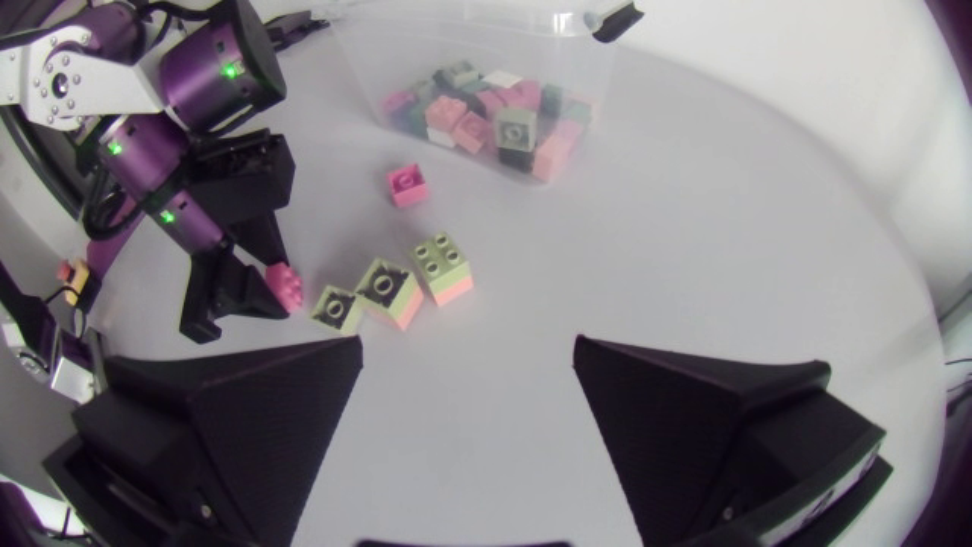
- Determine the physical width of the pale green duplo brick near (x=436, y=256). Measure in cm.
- 3.0 cm
